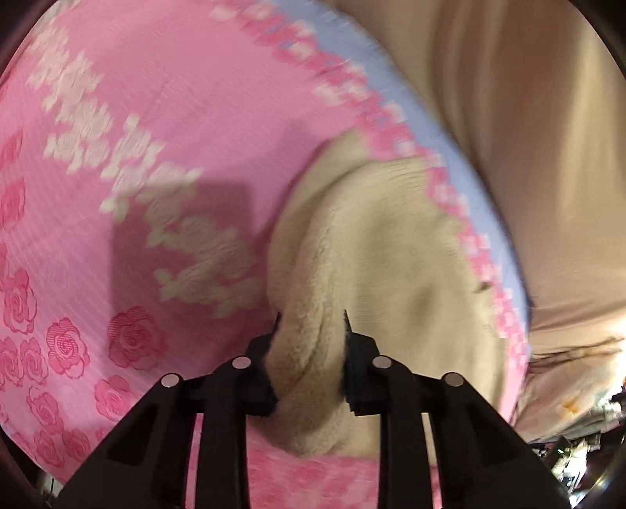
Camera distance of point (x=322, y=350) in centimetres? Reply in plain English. Around 8.8 cm.
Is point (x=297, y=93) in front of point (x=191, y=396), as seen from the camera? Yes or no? no
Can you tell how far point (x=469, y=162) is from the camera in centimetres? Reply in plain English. It's about 35.6 cm away.
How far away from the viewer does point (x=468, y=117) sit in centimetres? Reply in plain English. The camera is 30.4 cm from point (x=468, y=117).
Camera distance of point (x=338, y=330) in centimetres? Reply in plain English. Depth: 9.6 cm.
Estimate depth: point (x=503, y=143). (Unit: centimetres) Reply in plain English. Looks like 27.2 cm.
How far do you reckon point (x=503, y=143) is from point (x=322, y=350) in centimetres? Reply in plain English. Roughly 42.4 cm in a straight line.
